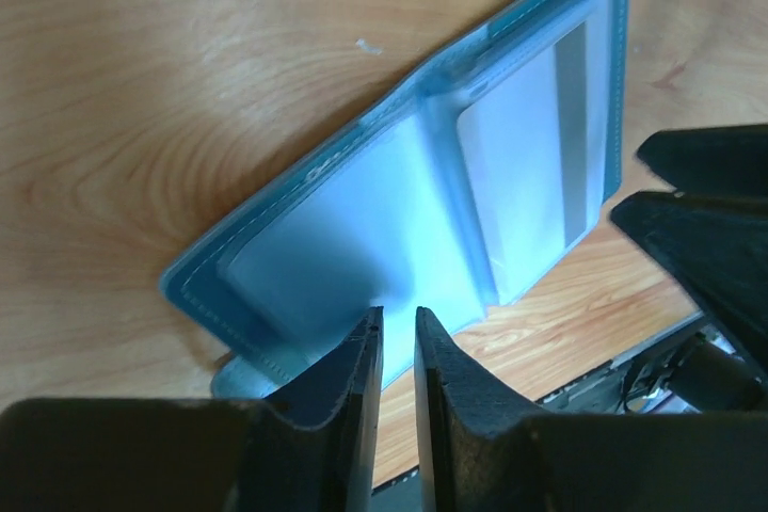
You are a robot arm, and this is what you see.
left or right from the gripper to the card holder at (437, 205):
right
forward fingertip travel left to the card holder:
1.7 centimetres
